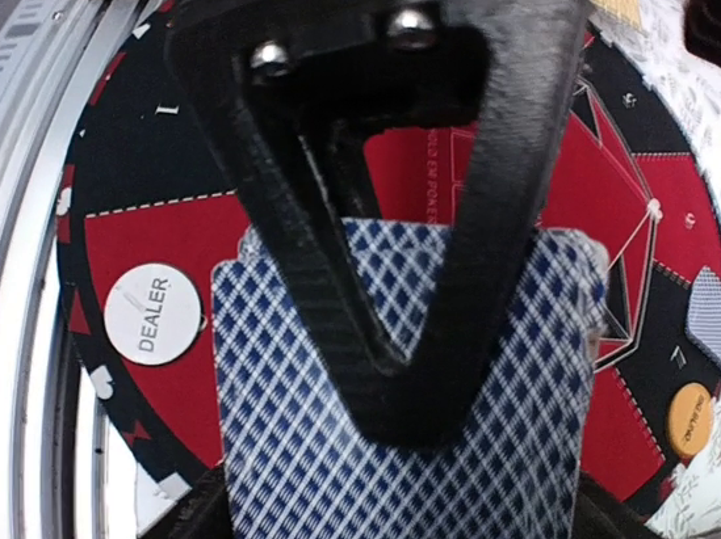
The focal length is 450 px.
[INFO] lateral move to align with the white DEALER disc: Left: 108 mm.
[INFO] remaining end effector advance to the white DEALER disc: 96 mm.
